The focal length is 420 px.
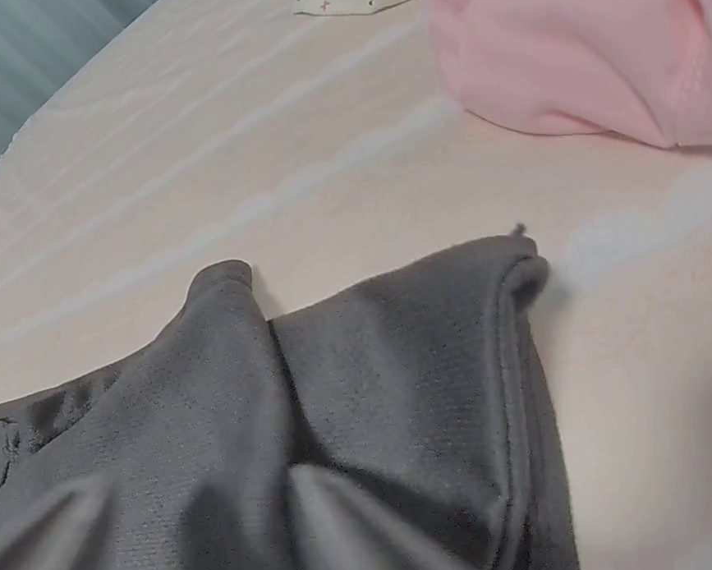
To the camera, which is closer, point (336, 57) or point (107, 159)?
point (336, 57)

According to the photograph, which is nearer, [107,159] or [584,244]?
[584,244]

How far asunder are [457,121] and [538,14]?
4.5cm

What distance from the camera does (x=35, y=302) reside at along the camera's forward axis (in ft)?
0.794

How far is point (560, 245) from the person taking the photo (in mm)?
114

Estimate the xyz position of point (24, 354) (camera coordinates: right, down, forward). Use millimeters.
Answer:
(-203, 49, 211)

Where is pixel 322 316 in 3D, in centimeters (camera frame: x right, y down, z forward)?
(-1.0, 1.0, 13.4)

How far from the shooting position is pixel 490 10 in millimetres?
134

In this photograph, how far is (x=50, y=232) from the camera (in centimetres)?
30.3

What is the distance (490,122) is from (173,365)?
13.4cm

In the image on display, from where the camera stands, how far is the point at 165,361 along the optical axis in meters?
0.133

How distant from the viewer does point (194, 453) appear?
120mm

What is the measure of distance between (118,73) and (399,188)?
624mm

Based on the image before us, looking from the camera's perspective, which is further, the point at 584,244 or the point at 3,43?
the point at 3,43

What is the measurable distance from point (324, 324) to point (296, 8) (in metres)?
0.258

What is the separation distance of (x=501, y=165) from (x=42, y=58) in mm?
1809

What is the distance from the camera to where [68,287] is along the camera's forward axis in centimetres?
22.8

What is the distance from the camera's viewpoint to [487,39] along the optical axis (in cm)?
13.5

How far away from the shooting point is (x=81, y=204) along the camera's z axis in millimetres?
299

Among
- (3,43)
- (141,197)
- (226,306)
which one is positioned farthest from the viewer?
(3,43)

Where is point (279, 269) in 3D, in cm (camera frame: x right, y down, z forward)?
(-2.7, -0.5, 15.4)

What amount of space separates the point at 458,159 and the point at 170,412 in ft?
0.408

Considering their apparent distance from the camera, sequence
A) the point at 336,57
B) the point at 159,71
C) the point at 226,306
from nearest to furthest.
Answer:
the point at 226,306 → the point at 336,57 → the point at 159,71
